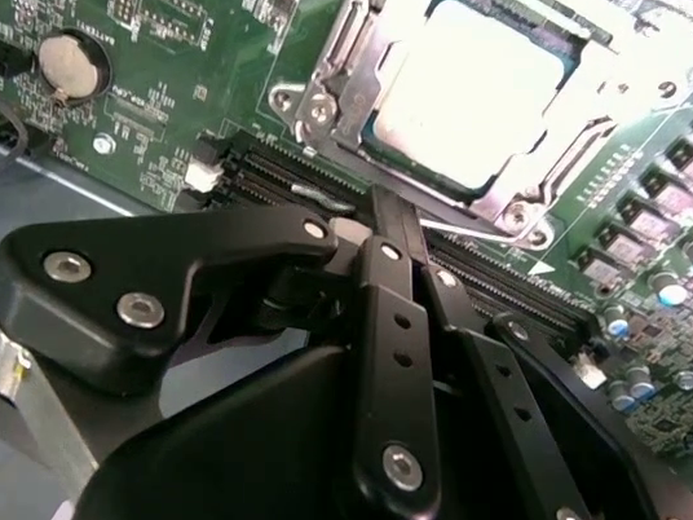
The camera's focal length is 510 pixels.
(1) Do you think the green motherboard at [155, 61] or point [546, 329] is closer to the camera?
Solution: Checking the green motherboard at [155, 61] against point [546, 329], the one with less depth is the green motherboard at [155, 61].
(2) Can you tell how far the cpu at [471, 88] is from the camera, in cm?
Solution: Relative to the camera, the cpu at [471, 88] sits at a depth of 14.2 centimetres.
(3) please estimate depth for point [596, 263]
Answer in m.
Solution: Point [596, 263] appears at a camera distance of 0.166 metres.
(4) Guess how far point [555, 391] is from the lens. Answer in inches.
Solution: From the viewpoint of this photo, point [555, 391] is 4.2 inches away.
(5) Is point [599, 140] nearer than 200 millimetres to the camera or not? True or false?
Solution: True
